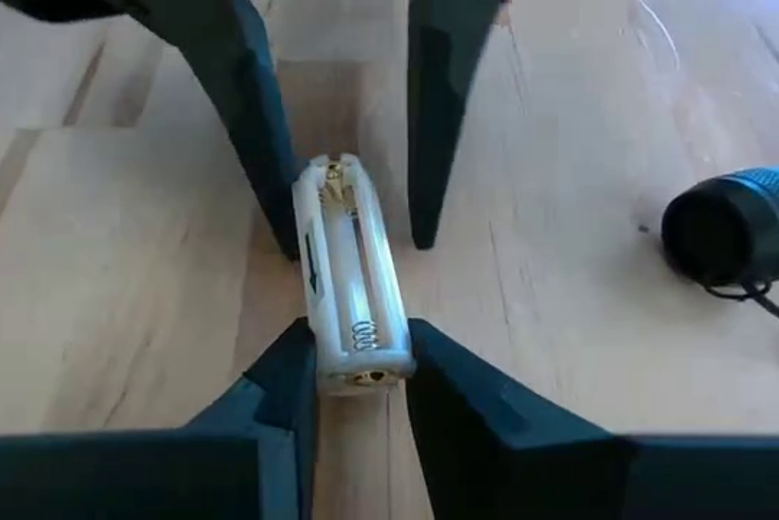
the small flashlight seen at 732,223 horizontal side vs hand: right
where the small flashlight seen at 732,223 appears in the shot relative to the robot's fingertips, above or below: above
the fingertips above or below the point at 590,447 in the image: above
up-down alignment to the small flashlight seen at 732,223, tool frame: up by 2.7 cm
